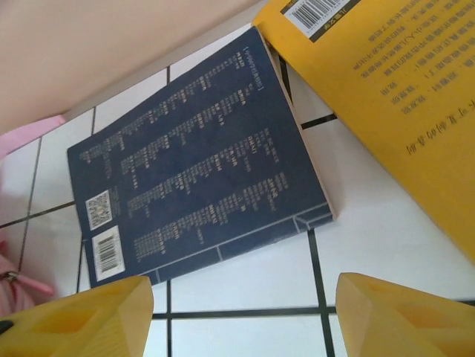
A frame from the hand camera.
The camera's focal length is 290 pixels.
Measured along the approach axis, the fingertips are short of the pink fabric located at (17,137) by 28.4 centimetres.
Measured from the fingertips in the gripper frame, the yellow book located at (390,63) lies 7.3 centimetres right, 6.0 centimetres up and 8.6 centimetres forward.
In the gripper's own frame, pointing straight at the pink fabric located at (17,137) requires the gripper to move down.
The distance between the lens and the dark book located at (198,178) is 18.4 centimetres.
